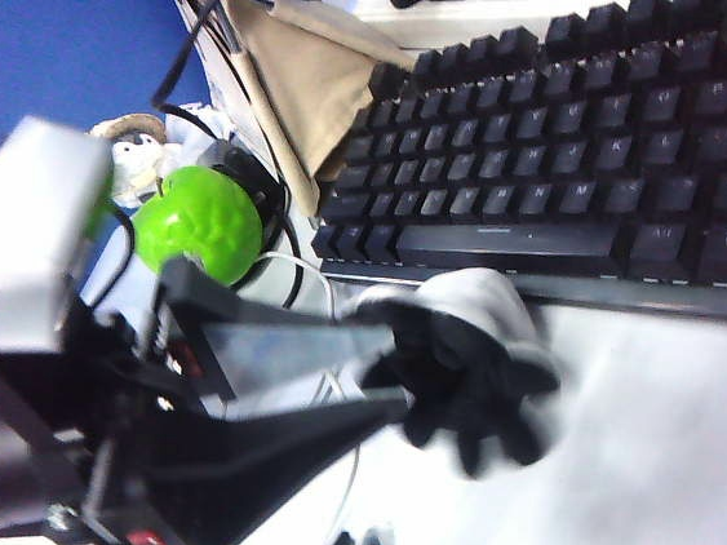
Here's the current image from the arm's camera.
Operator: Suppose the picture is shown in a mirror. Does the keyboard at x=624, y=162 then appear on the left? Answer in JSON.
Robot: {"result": "yes"}
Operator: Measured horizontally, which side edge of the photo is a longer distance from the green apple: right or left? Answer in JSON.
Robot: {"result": "right"}
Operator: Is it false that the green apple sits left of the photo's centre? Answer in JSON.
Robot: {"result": "no"}
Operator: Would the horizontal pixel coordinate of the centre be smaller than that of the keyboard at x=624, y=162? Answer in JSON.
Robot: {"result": "yes"}
